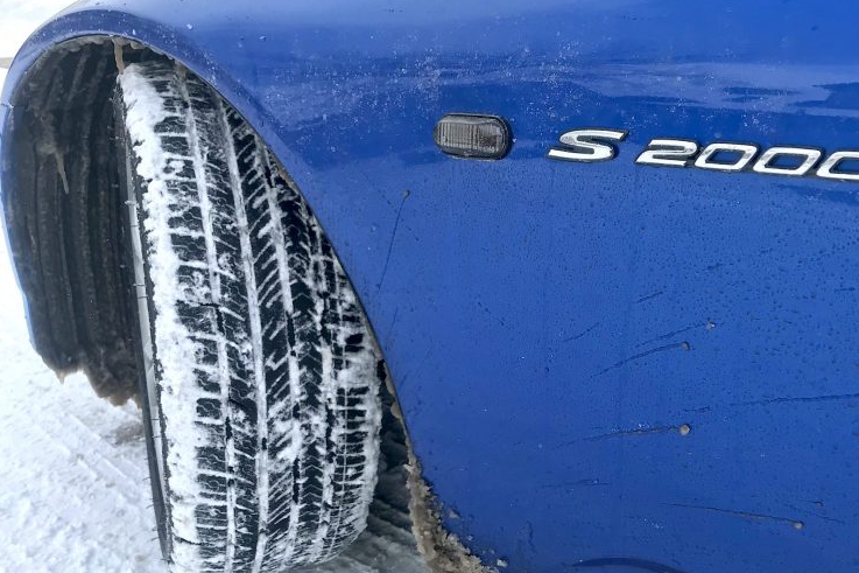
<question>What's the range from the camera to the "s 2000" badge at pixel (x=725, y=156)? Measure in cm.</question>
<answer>~85.3 cm.</answer>
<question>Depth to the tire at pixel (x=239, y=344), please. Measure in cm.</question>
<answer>~112.8 cm.</answer>
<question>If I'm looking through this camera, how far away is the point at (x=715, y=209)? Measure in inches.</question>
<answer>~34.1 in.</answer>
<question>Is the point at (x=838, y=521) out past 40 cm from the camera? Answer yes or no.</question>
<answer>Yes.</answer>
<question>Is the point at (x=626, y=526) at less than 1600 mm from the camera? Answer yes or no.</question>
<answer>Yes.</answer>
